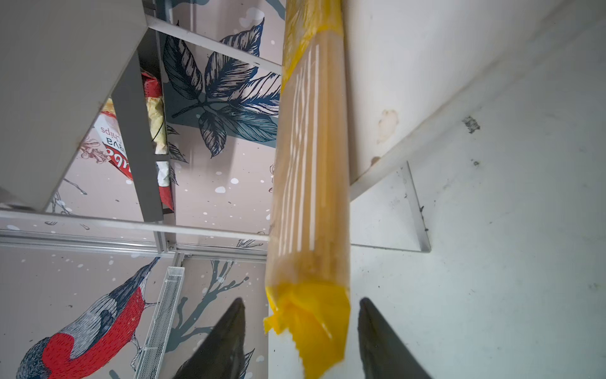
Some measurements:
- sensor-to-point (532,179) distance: 0.17 metres.
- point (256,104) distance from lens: 0.48 metres.
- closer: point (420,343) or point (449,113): Point (449,113).
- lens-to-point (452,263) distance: 0.21 metres.
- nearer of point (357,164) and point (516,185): Point (357,164).
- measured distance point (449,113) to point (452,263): 0.20 metres.
